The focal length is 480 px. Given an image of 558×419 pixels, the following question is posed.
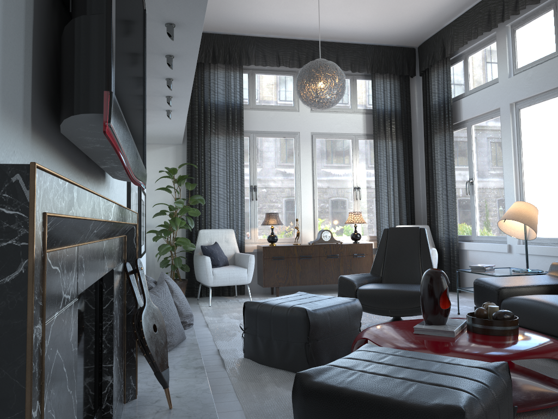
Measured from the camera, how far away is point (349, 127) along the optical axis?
6.60 meters

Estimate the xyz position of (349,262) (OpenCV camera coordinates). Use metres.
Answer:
(0.87, 0.88, 5.93)

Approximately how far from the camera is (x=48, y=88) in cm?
85

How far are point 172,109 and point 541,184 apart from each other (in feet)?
11.8

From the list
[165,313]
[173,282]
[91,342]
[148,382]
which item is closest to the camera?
[91,342]

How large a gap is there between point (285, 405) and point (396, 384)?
39.8 inches

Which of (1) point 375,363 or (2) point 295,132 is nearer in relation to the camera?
(1) point 375,363

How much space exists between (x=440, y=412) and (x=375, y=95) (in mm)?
5690

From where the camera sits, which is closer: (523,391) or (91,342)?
(91,342)

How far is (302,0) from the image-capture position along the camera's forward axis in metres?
5.29

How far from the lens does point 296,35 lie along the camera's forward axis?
626 cm

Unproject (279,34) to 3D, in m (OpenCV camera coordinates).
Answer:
(0.01, -2.01, 6.22)

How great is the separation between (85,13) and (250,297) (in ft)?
15.8

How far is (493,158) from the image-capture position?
5425 millimetres

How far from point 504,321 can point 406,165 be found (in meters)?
4.42

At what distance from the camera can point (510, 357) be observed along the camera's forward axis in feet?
6.79

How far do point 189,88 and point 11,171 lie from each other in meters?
3.26

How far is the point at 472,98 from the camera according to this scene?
5.70 m

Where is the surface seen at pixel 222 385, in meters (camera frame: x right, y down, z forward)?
(-0.30, 1.05, 2.60)

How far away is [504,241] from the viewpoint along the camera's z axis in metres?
5.23

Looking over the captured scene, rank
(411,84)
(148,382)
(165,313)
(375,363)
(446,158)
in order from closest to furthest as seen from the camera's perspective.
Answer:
(375,363) → (148,382) → (165,313) → (446,158) → (411,84)

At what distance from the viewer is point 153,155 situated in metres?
5.98

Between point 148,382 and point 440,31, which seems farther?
point 440,31
